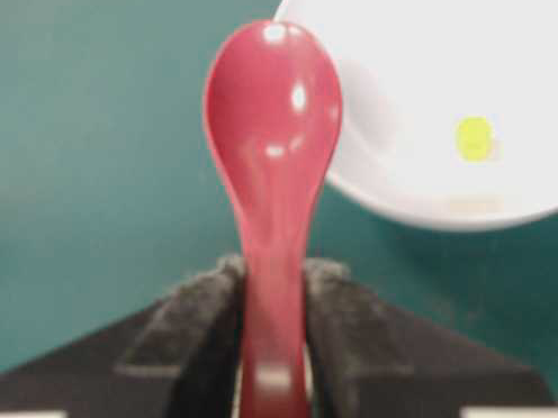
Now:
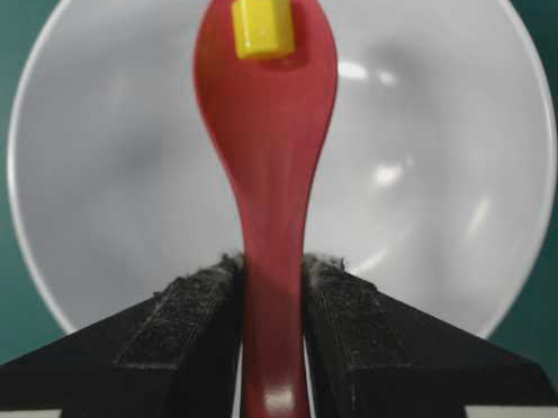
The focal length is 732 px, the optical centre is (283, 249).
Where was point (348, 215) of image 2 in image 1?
[493, 144]
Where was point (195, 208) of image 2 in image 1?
[374, 128]
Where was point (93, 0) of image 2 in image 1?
out of view
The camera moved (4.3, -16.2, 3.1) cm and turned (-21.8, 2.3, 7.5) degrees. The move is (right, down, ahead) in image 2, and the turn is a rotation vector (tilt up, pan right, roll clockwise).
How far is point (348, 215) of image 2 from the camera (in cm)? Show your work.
Same point in image 1: (493, 144)
Lens distortion: small
With the camera's turn undone = (493, 144) rotated by (21.8, -2.3, -7.5) degrees = (453, -200)
Parallax in y = -200 - 215 = -415 px
Pixels from centre = -200 - 249 = -449 px
Depth = (focal length * move down - pixels from centre * move ahead) / parallax = (732 * (-16.2) - (-449) * 3.1) / (-415) = (-11858.4 - (-1391.9)) / (-415) = -10466.5 / (-415) = 25.2 cm
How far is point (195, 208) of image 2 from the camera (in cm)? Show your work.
Same point in image 1: (374, 128)
Lens distortion: small
With the camera's turn undone = (374, 128) rotated by (21.8, -2.3, -7.5) degrees = (317, -203)
Parallax in y = -203 - 208 = -411 px
Pixels from centre = -203 - 249 = -452 px
Depth = (focal length * move down - pixels from centre * move ahead) / parallax = (732 * (-16.2) - (-452) * 3.1) / (-411) = (-11858.4 - (-1401.2)) / (-411) = -10457.2 / (-411) = 25.4 cm
